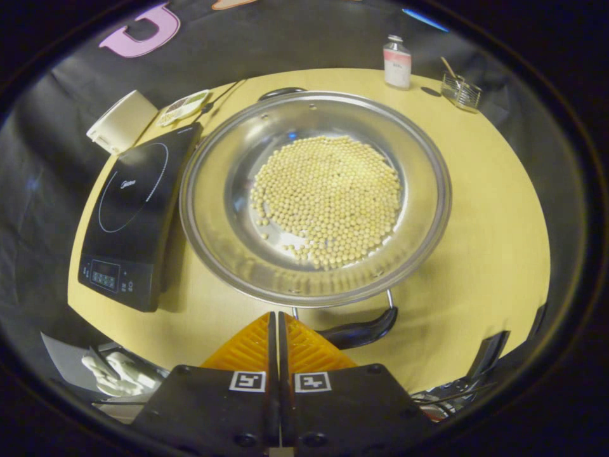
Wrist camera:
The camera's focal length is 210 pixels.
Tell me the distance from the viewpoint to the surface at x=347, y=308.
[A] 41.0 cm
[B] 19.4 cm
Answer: [B] 19.4 cm
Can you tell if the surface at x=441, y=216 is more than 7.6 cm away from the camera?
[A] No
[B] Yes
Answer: [B] Yes
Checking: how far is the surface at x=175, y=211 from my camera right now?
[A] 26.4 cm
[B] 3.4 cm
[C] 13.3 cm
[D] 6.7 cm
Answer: [A] 26.4 cm
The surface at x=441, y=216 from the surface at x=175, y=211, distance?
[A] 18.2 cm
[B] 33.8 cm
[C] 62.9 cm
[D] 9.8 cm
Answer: [B] 33.8 cm
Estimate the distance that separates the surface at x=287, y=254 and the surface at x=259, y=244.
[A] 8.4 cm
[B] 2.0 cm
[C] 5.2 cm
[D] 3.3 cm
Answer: [D] 3.3 cm
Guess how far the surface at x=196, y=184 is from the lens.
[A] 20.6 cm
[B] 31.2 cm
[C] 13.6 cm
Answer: [A] 20.6 cm
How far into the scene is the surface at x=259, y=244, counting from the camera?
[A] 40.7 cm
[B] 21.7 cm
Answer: [B] 21.7 cm
